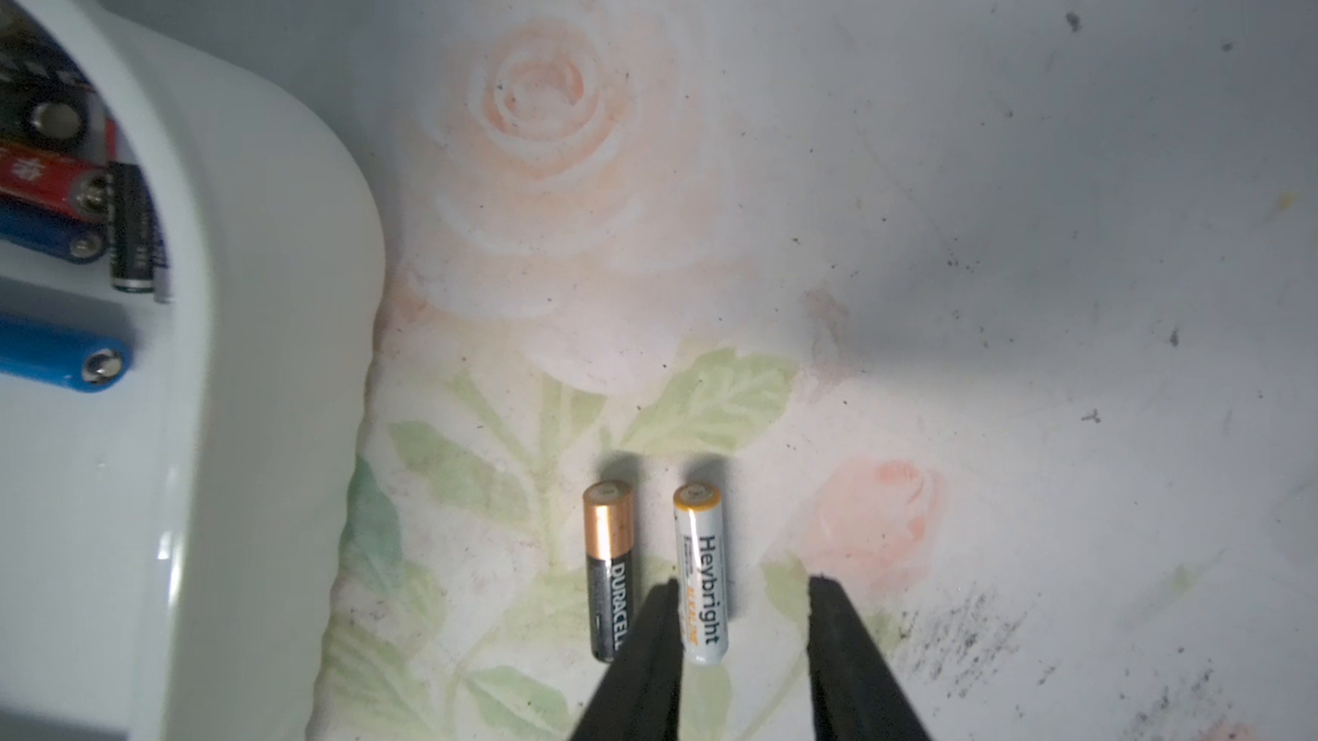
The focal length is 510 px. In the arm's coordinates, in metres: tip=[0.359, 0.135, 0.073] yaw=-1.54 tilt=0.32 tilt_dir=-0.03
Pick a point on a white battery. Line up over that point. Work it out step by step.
White battery: at (697, 498)
Spot straight below the gripper: (726, 456)
Gap right in the image ≈ -0.009 m
Gap up in the image ≈ -0.008 m
Image right, in the arm's axes = (cos(yaw), sin(yaw)) = (cos(-1.54), sin(-1.54)) = (0.031, -1.000)
Image up, in the arm's axes = (-sin(yaw), cos(yaw)) = (1.000, 0.031)
Move = gap right × image right + gap up × image up = -0.009 × (0.031, -1.000) + (-0.008) × (1.000, 0.031) = (-0.008, 0.009) m
Goal = tip + move = (0.359, 0.135) + (-0.008, 0.009) = (0.351, 0.144) m
Distance to move = √((-0.008)² + 0.009²) = 0.012 m
Lined up before the move (within 0.02 m)? 0.012 < 0.02, so yes
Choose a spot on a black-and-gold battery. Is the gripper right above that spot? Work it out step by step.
Black-and-gold battery: at (606, 495)
Spot straight below the gripper: (726, 456)
Gap right in the image ≈ -0.034 m
Gap up in the image ≈ -0.007 m
Image right, in the arm's axes = (cos(yaw), sin(yaw)) = (cos(-1.54), sin(-1.54)) = (0.031, -1.000)
Image up, in the arm's axes = (-sin(yaw), cos(yaw)) = (1.000, 0.031)
Move = gap right × image right + gap up × image up = -0.034 × (0.031, -1.000) + (-0.007) × (1.000, 0.031) = (-0.008, 0.034) m
Goal = tip + move = (0.359, 0.135) + (-0.008, 0.034) = (0.351, 0.169) m
Distance to move = √((-0.008)² + 0.034²) = 0.035 m
Lined up (within 0.02 m)? 0.035 ≥ 0.02, so no
